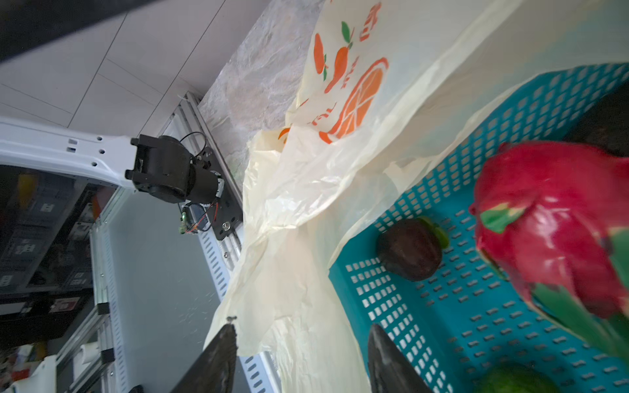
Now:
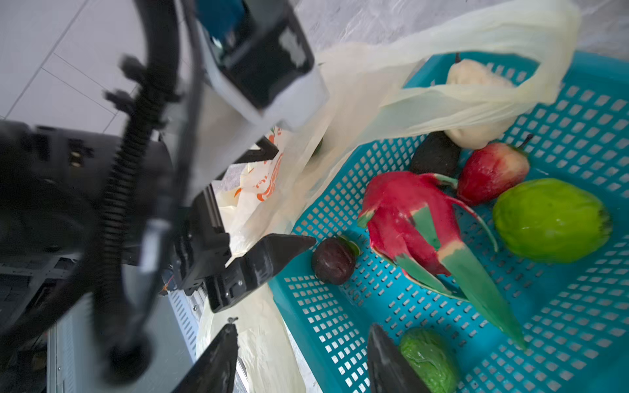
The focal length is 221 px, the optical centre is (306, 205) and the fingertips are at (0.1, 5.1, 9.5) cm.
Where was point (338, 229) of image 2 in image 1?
[420, 207]
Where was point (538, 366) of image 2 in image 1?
out of view
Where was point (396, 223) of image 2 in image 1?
[561, 237]
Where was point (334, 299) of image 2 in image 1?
[398, 293]
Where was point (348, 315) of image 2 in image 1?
[413, 317]
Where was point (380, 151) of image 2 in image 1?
[539, 101]
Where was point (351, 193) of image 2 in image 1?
[460, 162]
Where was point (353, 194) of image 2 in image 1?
[462, 165]
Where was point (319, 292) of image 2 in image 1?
[381, 282]
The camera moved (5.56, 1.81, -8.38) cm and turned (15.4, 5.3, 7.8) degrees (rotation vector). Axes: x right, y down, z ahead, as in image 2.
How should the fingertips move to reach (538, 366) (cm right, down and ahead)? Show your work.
In image 1: out of view, so can't triangulate
Depth ~ 18.2 cm
Right of the camera ~ 19.3 cm
Down from the camera ~ 12.4 cm
Offset = (right, down, depth) - fingertips = (19.3, 12.4, 18.2) - (0.1, 5.1, 9.5) = (19.2, 7.3, 8.7) cm
Between the fingers? no
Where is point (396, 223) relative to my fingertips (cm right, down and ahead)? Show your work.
In image 1: (561, 237)
Lens distortion: small
With the camera's turn undone = (561, 237) rotated by (-15.4, -5.3, -7.8) degrees = (535, 262)
Disparity in x = 535 - 396 = 139 px
Pixels from centre = 535 - 306 = 229 px
Depth = (focal length * move right - pixels from centre * move ahead) / disparity = (221 * 5.56 - 229 * (-8.38)) / 139 = (1228.76 - (-1919.02)) / 139 = 3147.78 / 139 = 22.6 cm
Right of the camera ~ 9.3 cm
Down from the camera ~ 1.7 cm
Offset = (right, down, depth) - fingertips = (9.3, 1.7, 22.6) - (0.1, 5.1, 9.5) = (9.2, -3.4, 13.1) cm
Between the fingers? no
